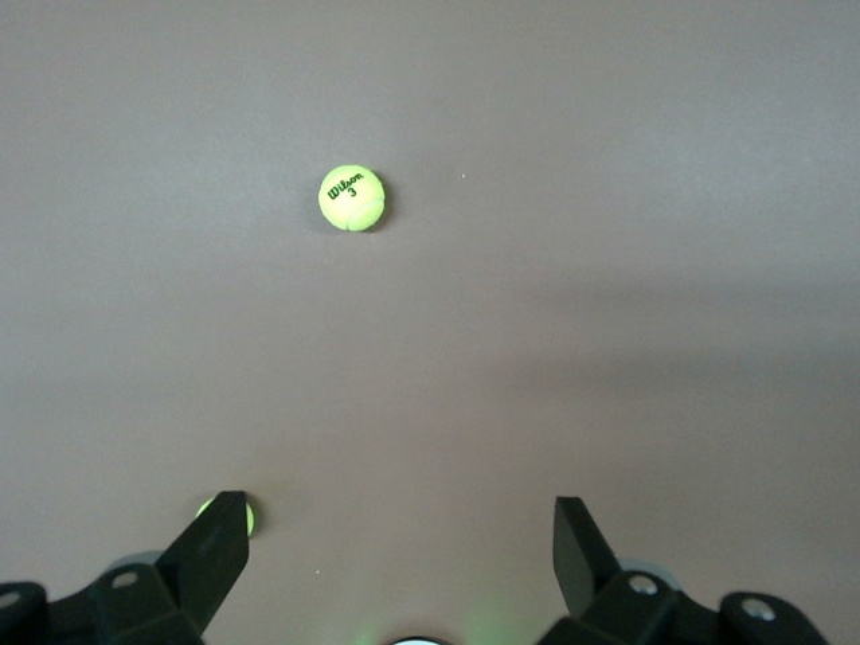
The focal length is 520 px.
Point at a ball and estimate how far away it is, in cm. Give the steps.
Location: (351, 191)
Edge pixels: (351, 165), (351, 230)
Span in pixels = 230 - 165 = 65 px
Real span ~ 6.5 cm
Depth = focal length * real span / span in pixels = 520 * 6.5 / 65 = 52.0 cm
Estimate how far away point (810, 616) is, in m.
0.666
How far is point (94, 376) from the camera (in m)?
0.630
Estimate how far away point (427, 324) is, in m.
0.609
